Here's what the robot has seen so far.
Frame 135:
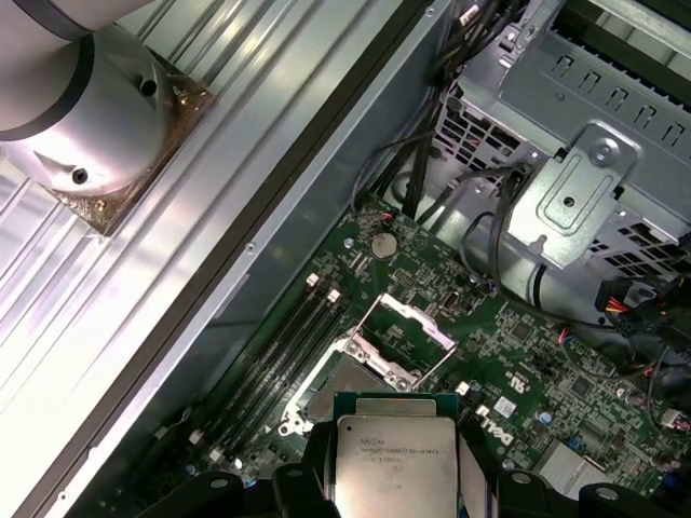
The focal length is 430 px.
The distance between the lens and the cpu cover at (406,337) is 32.9 cm.
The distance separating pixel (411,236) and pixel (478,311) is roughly 7.7 cm.
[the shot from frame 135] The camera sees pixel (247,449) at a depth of 32.9 cm.
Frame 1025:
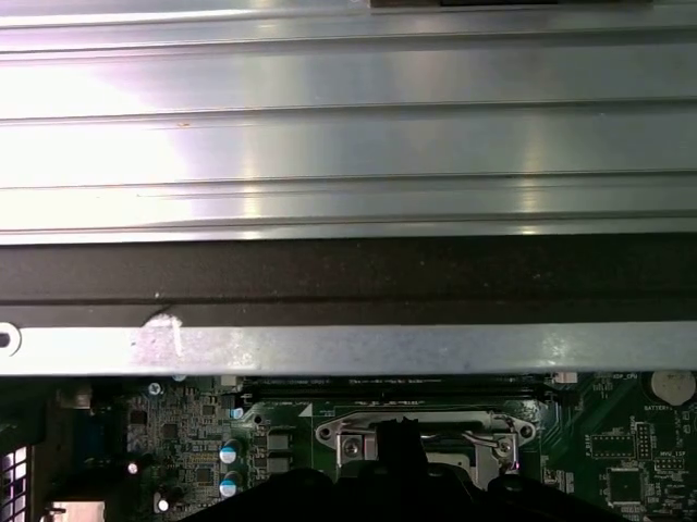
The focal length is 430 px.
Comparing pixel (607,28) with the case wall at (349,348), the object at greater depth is pixel (607,28).
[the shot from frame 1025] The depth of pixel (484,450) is 19.5 cm.
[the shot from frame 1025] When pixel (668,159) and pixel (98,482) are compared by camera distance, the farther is pixel (668,159).
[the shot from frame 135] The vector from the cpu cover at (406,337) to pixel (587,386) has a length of 13.9 cm.
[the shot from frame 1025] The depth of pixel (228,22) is 24.3 cm.
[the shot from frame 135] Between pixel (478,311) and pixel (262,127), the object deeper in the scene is pixel (262,127).
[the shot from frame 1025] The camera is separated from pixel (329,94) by 23.9 cm.
